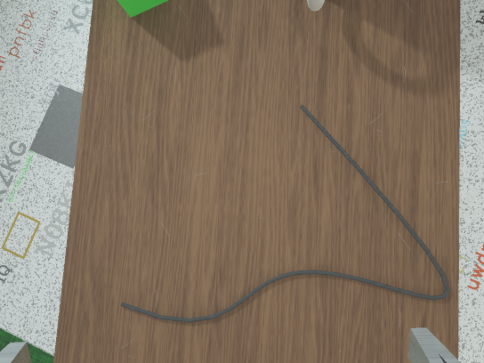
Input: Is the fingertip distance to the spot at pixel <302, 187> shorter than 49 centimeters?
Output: yes
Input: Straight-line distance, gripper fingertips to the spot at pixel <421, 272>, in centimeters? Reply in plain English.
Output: About 26.7 centimeters.
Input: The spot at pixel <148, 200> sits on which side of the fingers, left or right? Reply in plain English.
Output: The answer is left.
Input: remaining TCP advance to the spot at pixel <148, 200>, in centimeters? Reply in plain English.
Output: I'd say 26.6 centimeters.
